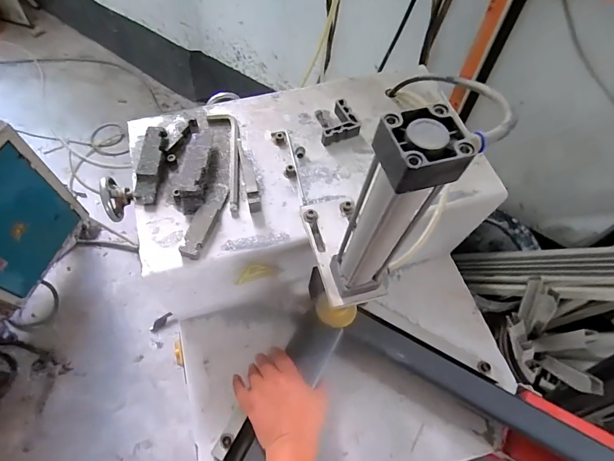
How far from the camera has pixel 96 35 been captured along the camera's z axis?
76.00 inches

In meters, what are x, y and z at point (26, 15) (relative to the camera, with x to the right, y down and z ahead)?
(-1.654, -1.267, 2.001)

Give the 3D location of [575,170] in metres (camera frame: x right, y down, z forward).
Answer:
(0.742, -0.168, 1.126)

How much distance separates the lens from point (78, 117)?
1.77m

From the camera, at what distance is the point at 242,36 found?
4.608 ft

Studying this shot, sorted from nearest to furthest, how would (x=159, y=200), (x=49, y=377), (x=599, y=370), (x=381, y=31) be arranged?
(x=159, y=200) → (x=599, y=370) → (x=381, y=31) → (x=49, y=377)

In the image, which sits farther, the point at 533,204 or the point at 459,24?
the point at 533,204

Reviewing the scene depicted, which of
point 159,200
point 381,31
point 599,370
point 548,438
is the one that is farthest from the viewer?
point 381,31

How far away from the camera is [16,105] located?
1661mm

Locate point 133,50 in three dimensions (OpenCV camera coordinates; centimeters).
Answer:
(-92.7, -95.7, 186.8)

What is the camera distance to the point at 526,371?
982 millimetres

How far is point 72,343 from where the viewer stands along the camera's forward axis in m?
1.21

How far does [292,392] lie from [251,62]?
136.2cm

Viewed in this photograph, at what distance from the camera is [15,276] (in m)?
0.94

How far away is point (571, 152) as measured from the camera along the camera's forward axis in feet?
3.65

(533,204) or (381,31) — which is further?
(533,204)

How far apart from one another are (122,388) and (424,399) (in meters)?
1.05

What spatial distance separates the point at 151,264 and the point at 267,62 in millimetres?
1212

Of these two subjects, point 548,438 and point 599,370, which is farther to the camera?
point 599,370

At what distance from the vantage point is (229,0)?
1295 millimetres

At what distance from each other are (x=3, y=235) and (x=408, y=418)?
1012 mm

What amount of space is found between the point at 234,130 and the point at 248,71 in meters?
1.14

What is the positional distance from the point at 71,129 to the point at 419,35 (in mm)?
1636
